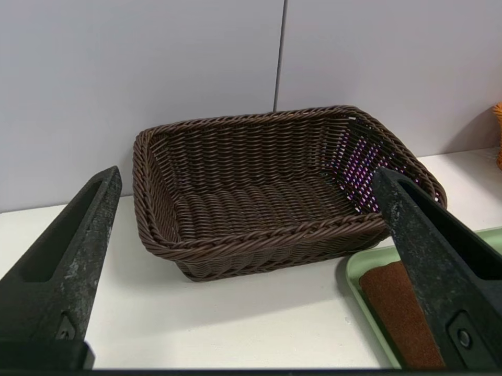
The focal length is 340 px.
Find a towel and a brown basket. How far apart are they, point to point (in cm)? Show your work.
Towel: at (399, 313), depth ≈ 29.3 cm
Brown basket: at (271, 193), depth ≈ 46.0 cm
Gap across the image ≈ 13.2 cm
Depth gap = 46.0 - 29.3 = 16.7 cm
Total distance = sqrt(gap across the image^2 + depth gap^2) = sqrt(13.2^2 + 16.7^2) = 21.3 cm
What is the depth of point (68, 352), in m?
0.057
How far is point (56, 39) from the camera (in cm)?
33.7
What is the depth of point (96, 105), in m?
0.389
